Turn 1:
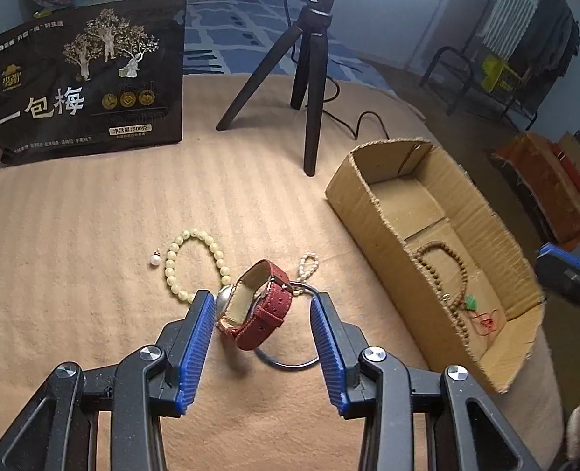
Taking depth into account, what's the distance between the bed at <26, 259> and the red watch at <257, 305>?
roughly 20.5 cm
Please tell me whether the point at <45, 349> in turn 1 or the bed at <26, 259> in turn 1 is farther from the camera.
Looks like the bed at <26, 259> in turn 1.
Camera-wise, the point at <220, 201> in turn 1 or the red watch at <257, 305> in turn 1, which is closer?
The red watch at <257, 305> in turn 1 is closer.
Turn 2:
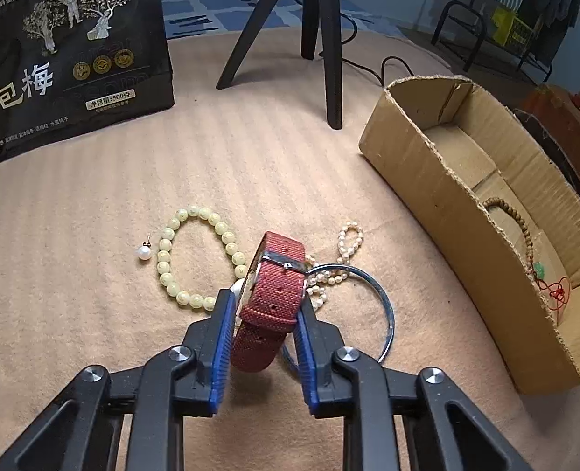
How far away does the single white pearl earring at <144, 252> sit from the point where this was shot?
It's 15.3 cm away.
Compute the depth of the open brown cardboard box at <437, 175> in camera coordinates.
It's 15.3 cm away.
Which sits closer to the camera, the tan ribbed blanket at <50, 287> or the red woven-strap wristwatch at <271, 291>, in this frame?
the red woven-strap wristwatch
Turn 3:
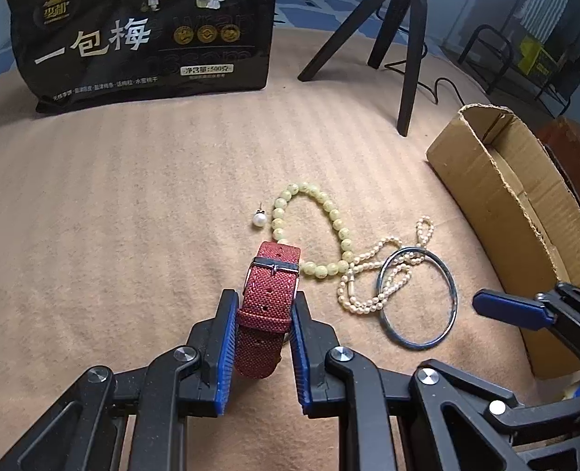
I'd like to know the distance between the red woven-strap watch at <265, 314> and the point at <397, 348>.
About 10.4 cm apart.
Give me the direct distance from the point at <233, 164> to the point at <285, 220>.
Looks like 5.6 cm.
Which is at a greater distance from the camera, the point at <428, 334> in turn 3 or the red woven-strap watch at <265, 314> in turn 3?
It's the point at <428, 334> in turn 3.
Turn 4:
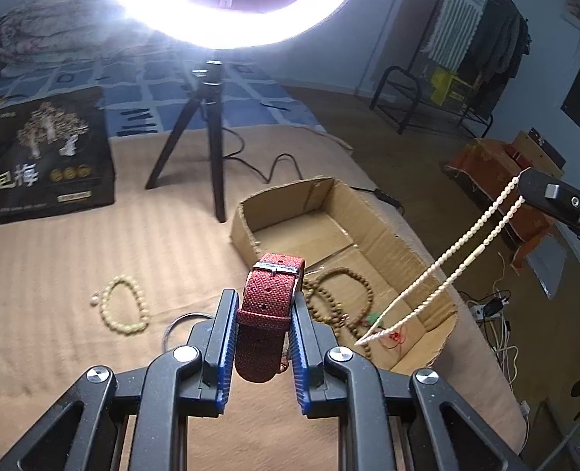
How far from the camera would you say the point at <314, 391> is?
Depth: 7.1 cm.
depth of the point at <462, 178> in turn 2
It's about 22.4 cm away.
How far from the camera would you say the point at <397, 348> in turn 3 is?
About 16.1 cm.
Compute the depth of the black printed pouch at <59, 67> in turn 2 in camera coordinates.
Somewhere near 14.9 cm.
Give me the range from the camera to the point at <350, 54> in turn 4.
Somewhere near 168.1 cm.
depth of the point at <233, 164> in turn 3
Somewhere near 19.7 cm.
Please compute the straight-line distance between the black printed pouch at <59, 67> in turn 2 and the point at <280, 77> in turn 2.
Around 21.9 cm, point to point.
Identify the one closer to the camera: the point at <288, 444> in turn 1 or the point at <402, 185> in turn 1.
The point at <288, 444> in turn 1, I think.
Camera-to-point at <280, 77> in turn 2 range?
About 27.1 cm from the camera.
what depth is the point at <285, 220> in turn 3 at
Somewhere near 18.6 cm.
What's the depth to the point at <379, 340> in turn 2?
I'd estimate 15.4 cm.
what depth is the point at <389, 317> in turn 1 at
Somewhere near 24.2 cm.
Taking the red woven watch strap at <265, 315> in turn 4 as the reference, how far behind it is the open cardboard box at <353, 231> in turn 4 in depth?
The open cardboard box at <353, 231> in turn 4 is farther by 29.9 cm.
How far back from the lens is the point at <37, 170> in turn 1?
The camera is 21.3 cm from the point at <37, 170> in turn 1.
